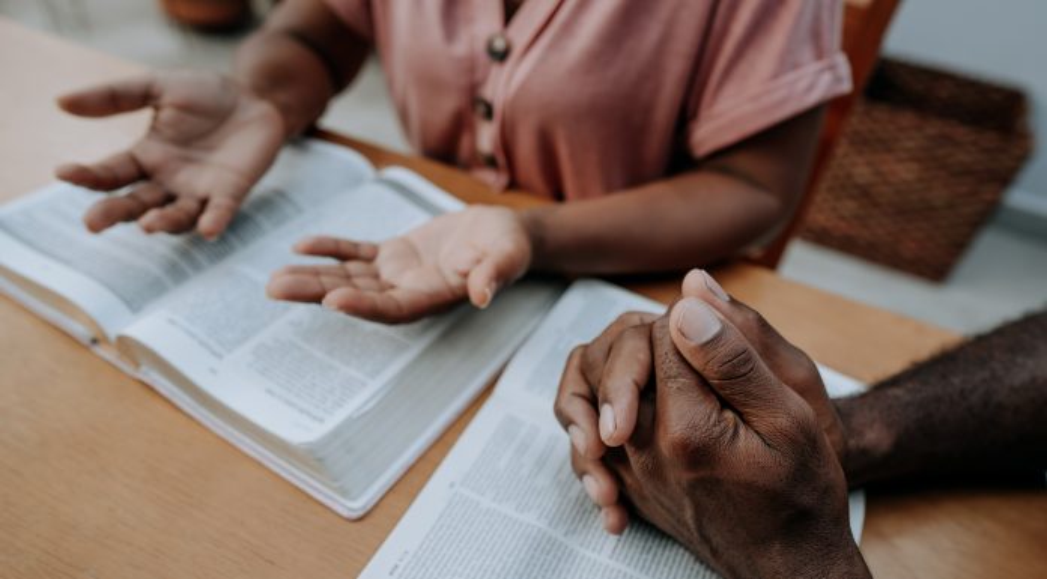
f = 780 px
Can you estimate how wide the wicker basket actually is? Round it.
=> approx. 0.31 metres
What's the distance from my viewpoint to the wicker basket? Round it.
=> approx. 1.04 metres
